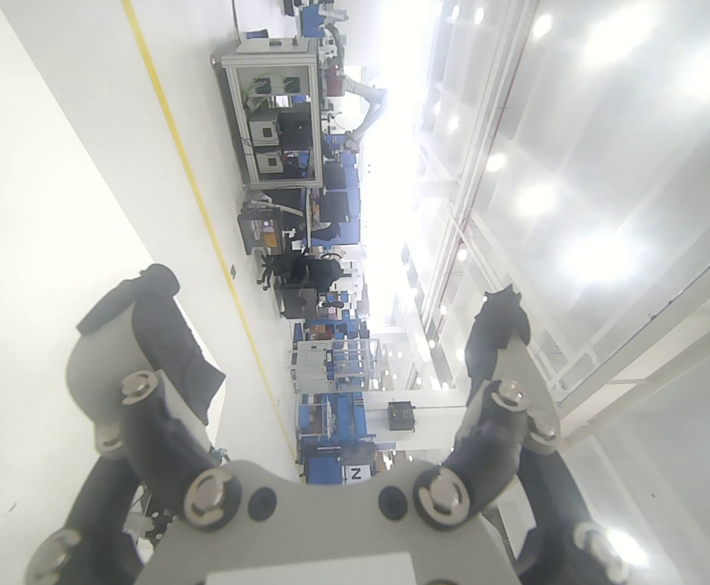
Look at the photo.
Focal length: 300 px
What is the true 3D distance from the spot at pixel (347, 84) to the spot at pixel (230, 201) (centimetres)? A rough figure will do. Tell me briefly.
Best guess: 179 centimetres.
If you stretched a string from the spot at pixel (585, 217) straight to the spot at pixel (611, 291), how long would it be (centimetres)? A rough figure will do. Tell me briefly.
About 131 centimetres, straight-line.
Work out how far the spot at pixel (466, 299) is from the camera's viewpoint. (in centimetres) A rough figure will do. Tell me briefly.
The depth is 850 centimetres.
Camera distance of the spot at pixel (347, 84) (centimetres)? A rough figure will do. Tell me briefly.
322 centimetres or so.
